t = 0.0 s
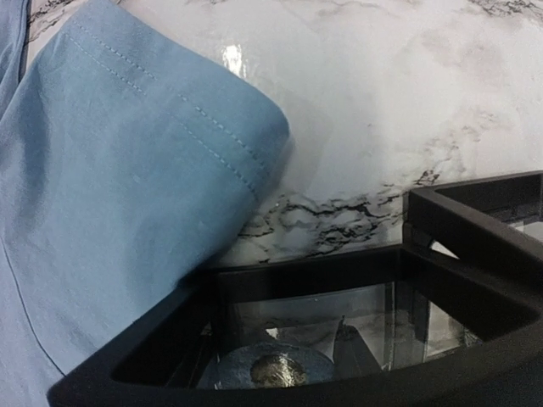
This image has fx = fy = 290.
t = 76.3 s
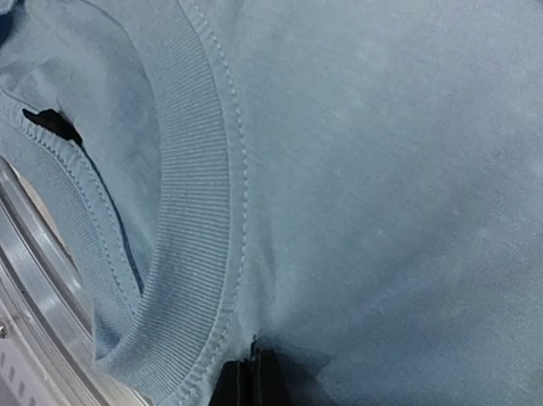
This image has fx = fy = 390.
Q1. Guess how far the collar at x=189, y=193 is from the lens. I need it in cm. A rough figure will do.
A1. 10 cm

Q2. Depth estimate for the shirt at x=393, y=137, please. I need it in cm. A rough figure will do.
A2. 8 cm

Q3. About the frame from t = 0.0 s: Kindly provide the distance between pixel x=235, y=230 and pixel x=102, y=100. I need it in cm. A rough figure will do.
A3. 7 cm

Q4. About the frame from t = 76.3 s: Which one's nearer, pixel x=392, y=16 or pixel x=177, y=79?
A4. Pixel x=392, y=16

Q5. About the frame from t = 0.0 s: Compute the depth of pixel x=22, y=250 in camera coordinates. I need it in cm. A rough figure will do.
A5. 10 cm

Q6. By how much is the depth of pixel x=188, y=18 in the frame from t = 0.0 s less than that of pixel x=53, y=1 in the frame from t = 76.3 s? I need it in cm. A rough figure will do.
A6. 3 cm

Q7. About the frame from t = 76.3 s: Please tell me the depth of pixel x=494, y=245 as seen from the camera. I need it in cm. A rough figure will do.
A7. 7 cm

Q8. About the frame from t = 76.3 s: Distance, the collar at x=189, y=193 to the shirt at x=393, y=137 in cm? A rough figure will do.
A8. 5 cm

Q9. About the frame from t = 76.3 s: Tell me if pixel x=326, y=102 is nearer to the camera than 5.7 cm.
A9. No

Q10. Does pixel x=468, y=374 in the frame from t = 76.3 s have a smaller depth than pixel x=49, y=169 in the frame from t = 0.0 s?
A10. Yes

